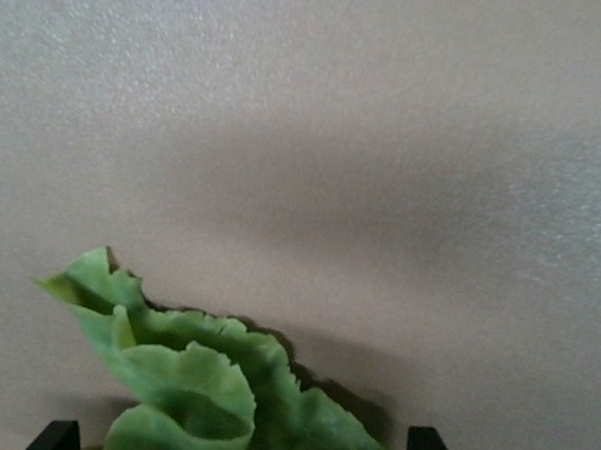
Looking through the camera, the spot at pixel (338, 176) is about one hundred forty-three millimetres away.
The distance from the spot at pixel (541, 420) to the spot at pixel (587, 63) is ninety-five millimetres.
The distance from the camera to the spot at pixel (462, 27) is one hundred thirty-five millimetres.
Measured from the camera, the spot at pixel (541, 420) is one hundred fifty-four millimetres away.
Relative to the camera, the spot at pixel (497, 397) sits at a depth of one hundred fifty-three millimetres.
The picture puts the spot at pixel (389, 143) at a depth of one hundred forty-one millimetres.
